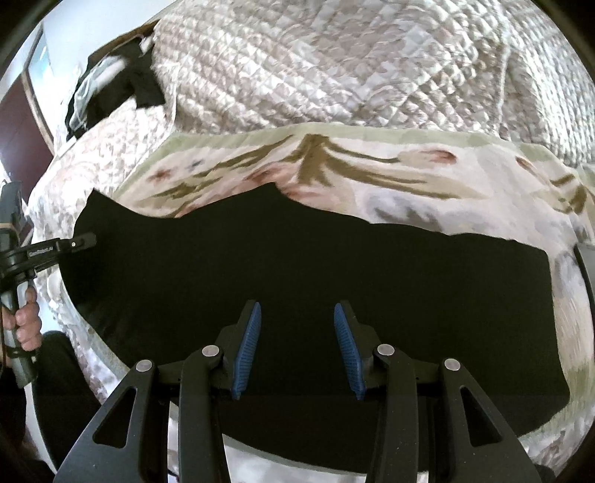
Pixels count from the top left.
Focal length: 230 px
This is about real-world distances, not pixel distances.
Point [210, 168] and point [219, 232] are 192 millimeters apart.
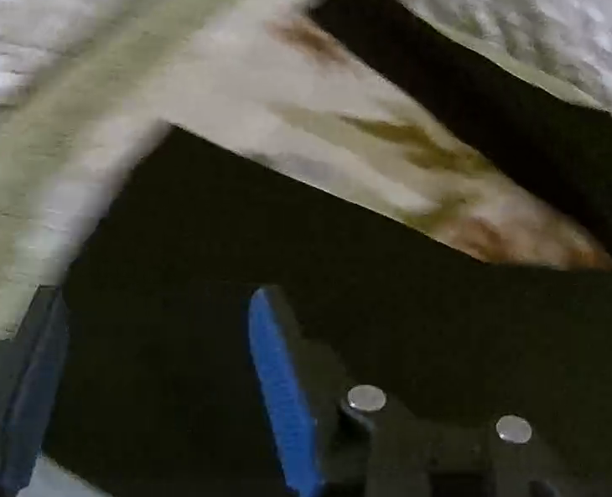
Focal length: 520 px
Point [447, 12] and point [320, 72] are 240 millimeters apart.
